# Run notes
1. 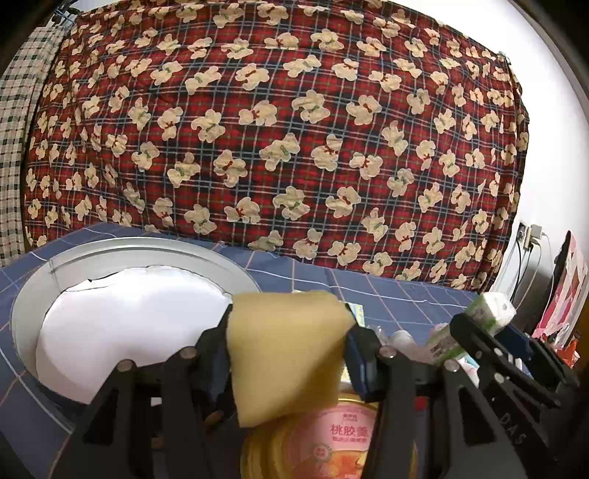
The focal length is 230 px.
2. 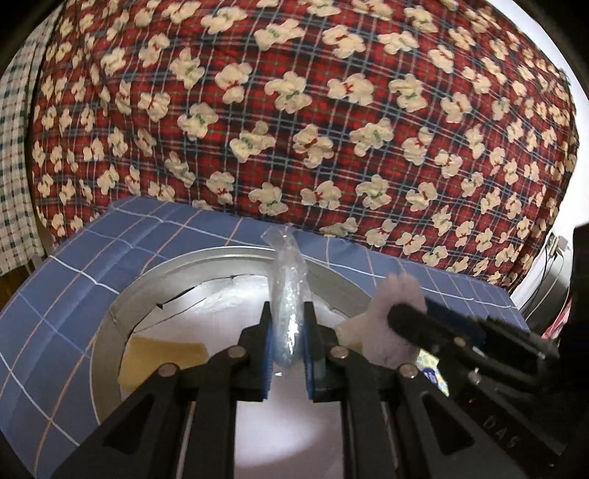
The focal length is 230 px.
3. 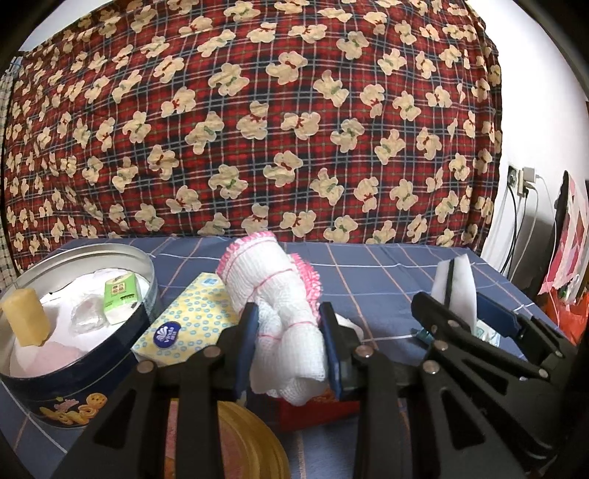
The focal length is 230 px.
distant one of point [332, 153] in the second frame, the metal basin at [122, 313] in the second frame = point [332, 153] in the second frame
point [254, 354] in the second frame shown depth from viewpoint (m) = 0.079
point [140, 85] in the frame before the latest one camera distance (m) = 0.267
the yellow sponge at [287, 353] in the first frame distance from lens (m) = 0.087
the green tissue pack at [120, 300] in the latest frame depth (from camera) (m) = 0.199
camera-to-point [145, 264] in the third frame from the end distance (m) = 0.286
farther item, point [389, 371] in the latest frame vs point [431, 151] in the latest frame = point [431, 151] in the latest frame
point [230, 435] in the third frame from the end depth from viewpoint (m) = 0.125
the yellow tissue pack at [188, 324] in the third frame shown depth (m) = 0.160
